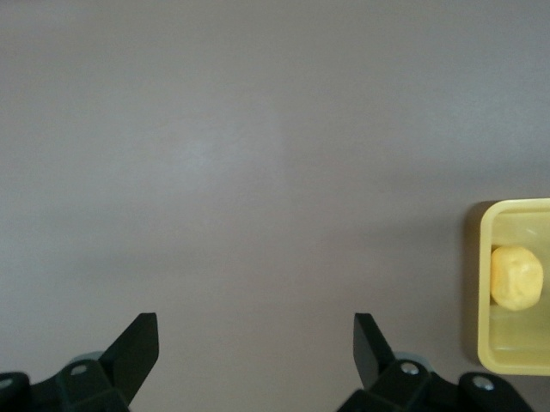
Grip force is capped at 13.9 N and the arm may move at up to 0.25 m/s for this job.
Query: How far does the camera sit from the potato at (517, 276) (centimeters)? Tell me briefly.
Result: Close to 45.7 centimetres.
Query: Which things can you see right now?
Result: I can see a yellow tray, a pale yellow potato-like item, a grey surface and my black gripper fingers.
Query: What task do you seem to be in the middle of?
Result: I seem to be either picking up or having just put down something on this surface, but the photo alone doesn't show which.
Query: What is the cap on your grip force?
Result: 13.9 N
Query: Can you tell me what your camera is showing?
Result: My two open black gripper fingers are over a plain grey surface, with a yellow container holding a rounded pale yellow item partly in view on the right.
